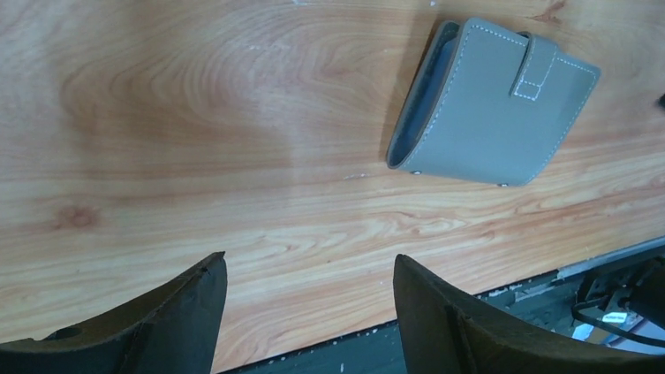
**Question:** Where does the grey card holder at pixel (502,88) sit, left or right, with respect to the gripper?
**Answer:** right

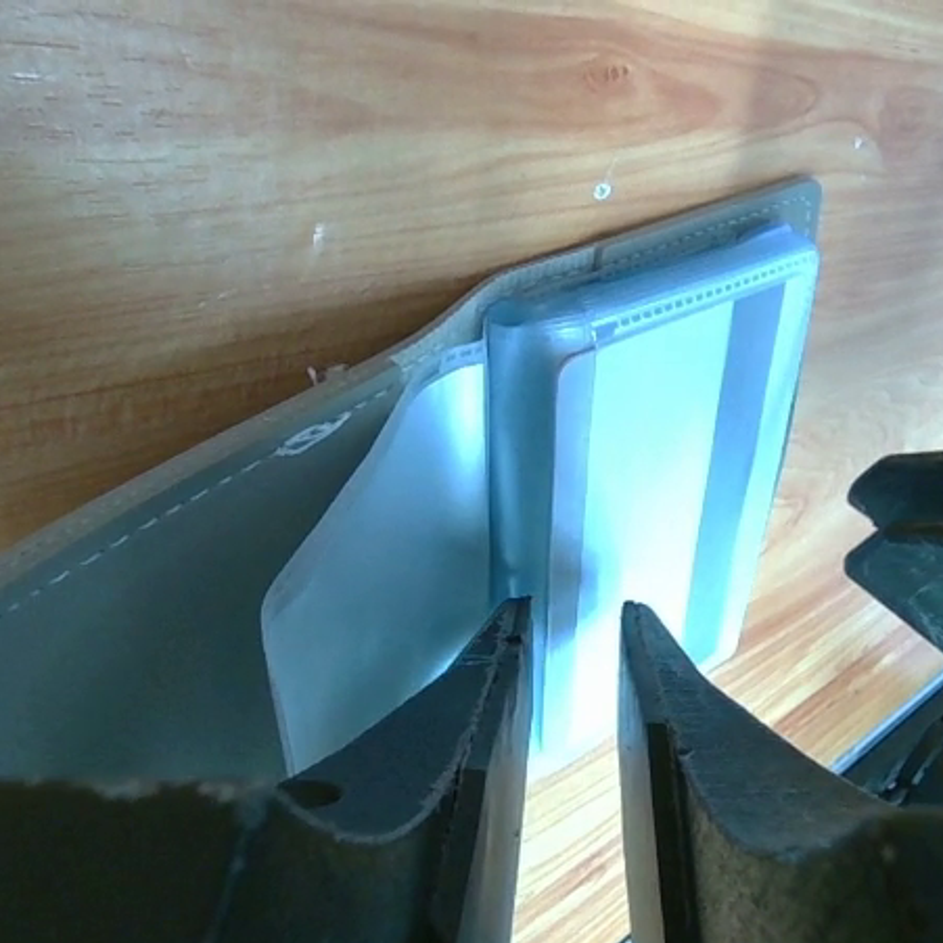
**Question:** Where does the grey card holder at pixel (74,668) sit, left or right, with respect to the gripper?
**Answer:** left

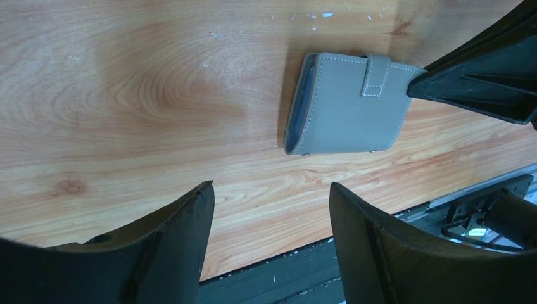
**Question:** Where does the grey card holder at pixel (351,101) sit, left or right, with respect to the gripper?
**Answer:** right

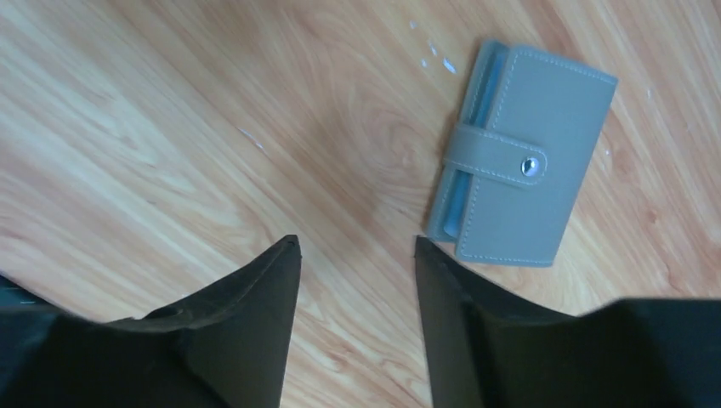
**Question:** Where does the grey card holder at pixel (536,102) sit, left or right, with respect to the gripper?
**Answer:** right

